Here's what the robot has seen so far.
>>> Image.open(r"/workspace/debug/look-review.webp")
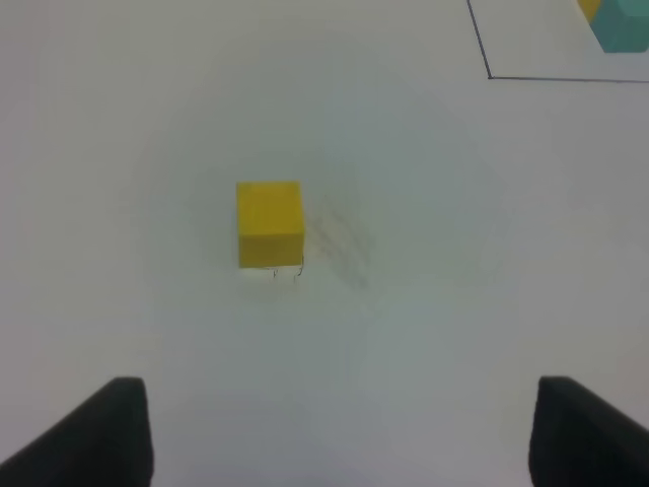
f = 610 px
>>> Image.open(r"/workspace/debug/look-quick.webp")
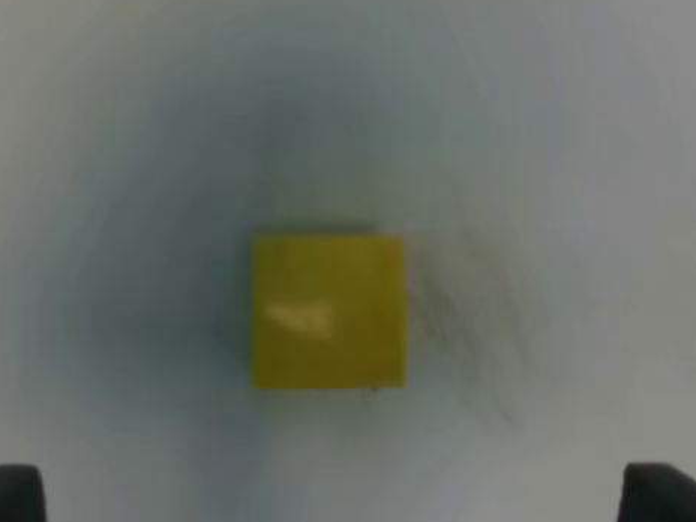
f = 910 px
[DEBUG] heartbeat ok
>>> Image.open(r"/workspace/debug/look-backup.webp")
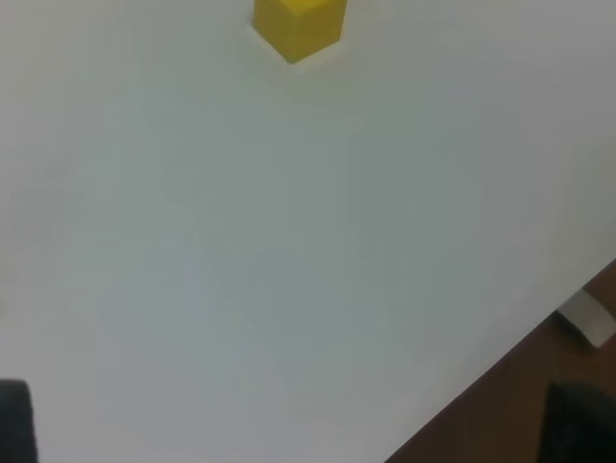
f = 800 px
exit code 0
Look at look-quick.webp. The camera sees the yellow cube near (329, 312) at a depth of 24 cm.
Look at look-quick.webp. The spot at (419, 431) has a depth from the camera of 27 cm.
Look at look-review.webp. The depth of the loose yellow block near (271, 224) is 35 cm.
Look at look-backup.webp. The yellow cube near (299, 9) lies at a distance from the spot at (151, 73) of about 9 cm.
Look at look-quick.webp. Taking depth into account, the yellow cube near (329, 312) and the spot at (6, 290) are 10 cm apart.
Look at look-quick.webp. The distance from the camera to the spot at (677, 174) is 28 cm.
